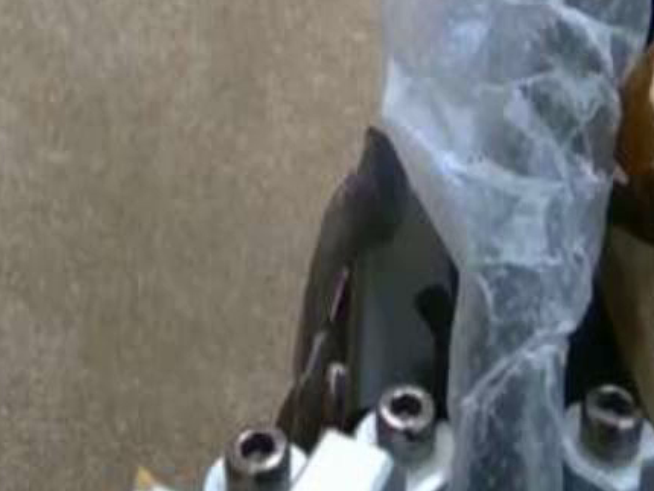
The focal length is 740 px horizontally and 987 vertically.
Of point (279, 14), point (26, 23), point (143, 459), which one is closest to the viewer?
point (143, 459)

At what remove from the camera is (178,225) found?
49.5 centimetres

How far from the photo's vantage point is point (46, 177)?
19.21 inches

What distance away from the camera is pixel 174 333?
45.5cm

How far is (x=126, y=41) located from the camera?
0.56 meters

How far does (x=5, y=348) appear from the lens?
1.395 feet

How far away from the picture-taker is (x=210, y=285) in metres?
0.48

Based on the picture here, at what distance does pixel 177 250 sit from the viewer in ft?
1.59

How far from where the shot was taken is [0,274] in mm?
446

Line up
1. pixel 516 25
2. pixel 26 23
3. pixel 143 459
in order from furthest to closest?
pixel 26 23 > pixel 143 459 > pixel 516 25

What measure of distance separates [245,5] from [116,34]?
10.9 cm

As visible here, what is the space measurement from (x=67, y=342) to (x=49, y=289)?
0.03m

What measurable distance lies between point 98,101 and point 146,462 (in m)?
0.21

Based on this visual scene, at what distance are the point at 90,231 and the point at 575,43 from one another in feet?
1.31

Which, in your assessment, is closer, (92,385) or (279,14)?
(92,385)

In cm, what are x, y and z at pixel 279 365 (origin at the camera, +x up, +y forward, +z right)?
(-5.5, 46.1, -2.8)

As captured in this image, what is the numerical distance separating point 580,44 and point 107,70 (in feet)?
1.55

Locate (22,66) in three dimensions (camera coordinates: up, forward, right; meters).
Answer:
(0.093, 0.527, -0.208)

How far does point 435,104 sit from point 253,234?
38.4 cm

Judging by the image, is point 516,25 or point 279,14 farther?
point 279,14

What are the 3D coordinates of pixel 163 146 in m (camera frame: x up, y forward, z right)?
(0.051, 0.524, -0.112)

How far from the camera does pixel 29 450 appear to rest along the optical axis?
1.313 feet

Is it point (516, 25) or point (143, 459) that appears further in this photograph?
point (143, 459)
